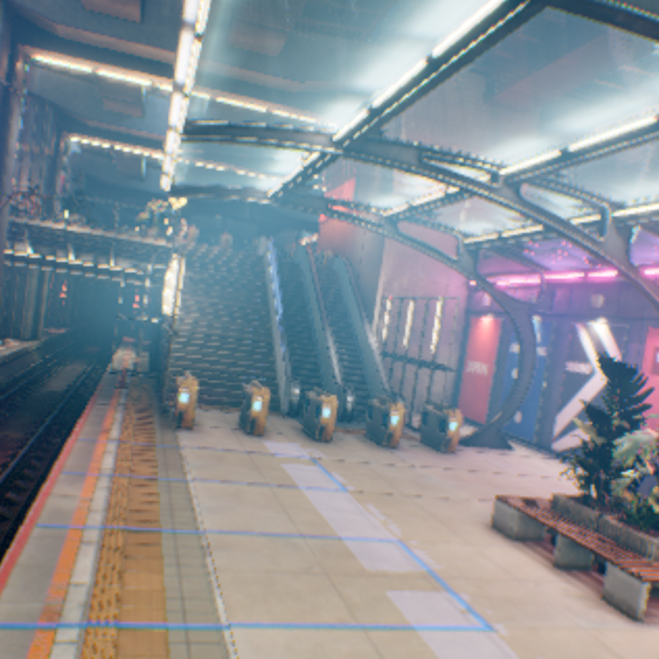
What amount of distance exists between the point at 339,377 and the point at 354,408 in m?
2.14

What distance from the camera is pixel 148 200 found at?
62.7 m

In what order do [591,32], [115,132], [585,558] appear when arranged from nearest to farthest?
1. [585,558]
2. [591,32]
3. [115,132]

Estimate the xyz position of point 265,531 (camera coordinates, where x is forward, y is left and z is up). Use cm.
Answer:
(1029, 101, -320)

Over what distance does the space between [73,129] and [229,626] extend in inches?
1540

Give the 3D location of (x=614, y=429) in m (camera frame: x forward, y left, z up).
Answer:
(11.39, -4.92, -1.75)

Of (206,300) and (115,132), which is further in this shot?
(115,132)

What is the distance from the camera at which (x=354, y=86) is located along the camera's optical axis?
29.4 metres

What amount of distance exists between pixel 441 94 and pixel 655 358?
16.1 meters

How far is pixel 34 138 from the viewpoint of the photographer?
38.6 m

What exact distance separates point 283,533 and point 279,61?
22.6 m

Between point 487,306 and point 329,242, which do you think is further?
point 329,242

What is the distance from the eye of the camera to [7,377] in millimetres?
29763

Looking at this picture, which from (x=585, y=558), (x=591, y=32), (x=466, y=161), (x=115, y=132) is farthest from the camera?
(x=115, y=132)

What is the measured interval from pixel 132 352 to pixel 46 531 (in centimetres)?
3352

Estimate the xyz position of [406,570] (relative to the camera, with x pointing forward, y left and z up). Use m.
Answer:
(9.41, -1.11, -3.50)

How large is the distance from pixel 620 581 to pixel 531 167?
26.0 feet

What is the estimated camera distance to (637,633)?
8306mm

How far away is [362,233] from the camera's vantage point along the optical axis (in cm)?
3226

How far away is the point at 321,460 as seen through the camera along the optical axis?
16.4 m

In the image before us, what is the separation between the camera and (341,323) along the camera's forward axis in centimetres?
3008

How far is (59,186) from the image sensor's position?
133ft

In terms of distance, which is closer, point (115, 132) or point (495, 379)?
point (495, 379)
